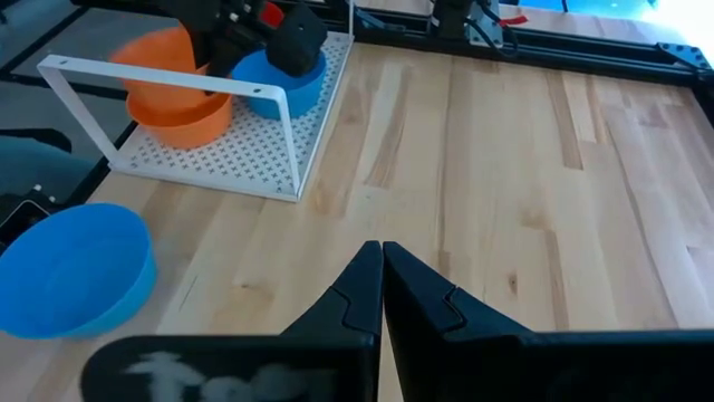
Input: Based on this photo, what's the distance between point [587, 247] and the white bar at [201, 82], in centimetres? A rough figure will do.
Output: 40 centimetres
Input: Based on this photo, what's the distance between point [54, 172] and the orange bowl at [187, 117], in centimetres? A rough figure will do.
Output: 16 centimetres
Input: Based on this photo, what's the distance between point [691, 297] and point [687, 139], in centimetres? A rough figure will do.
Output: 24 centimetres
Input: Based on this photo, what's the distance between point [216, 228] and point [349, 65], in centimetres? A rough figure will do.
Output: 32 centimetres
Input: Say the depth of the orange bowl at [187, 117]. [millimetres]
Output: 406 millimetres
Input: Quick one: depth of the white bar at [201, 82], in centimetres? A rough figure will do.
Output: 29 centimetres
